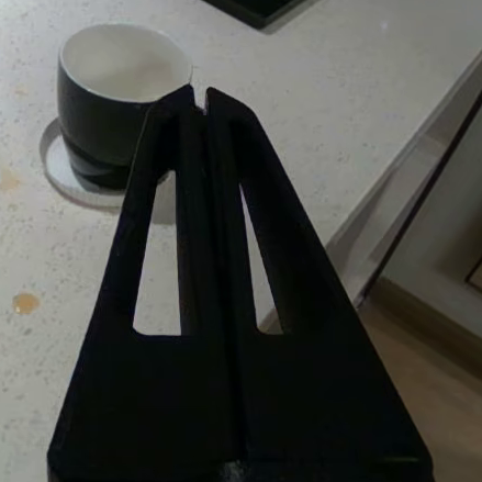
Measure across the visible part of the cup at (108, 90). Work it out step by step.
Actual size ~ 10.8 cm
Edges: (69, 155), (147, 28)
Apparent size = sqrt((147 - 69)**2 + (155 - 28)**2) = 149 px
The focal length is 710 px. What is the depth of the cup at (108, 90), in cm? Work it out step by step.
Distance = focal length * actual size / apparent size = 710 * 10.8 / 149 = 51.5 cm
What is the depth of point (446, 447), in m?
1.315
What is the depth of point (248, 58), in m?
0.687
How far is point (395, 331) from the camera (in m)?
1.497
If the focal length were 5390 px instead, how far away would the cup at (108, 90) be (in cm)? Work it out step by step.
Distance = focal length * actual size / apparent size = 5390 * 10.8 / 149 = 390.7 cm
